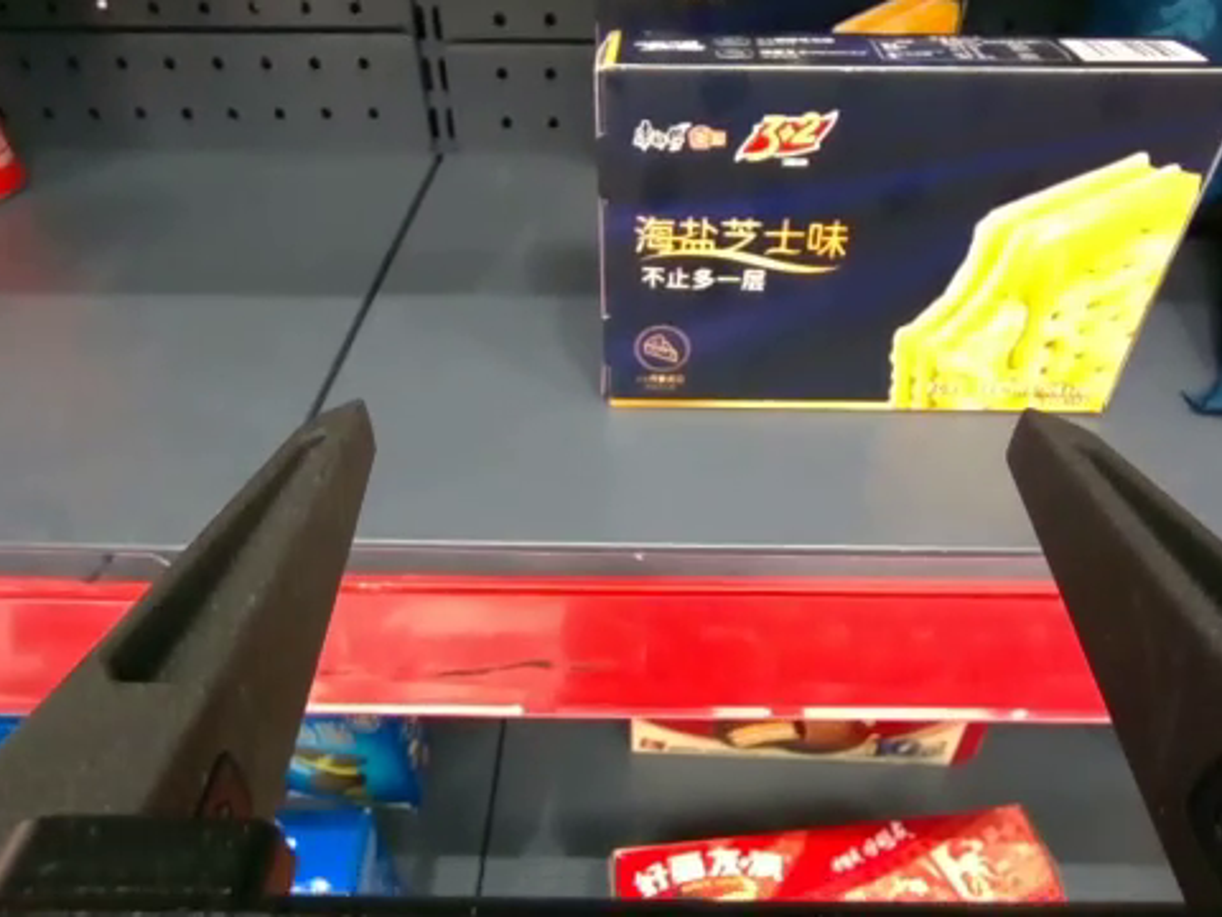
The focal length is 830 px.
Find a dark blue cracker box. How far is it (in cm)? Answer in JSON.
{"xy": [917, 230], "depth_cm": 23.2}
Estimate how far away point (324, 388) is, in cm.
28.9
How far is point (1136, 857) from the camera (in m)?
0.595
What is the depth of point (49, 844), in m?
0.058
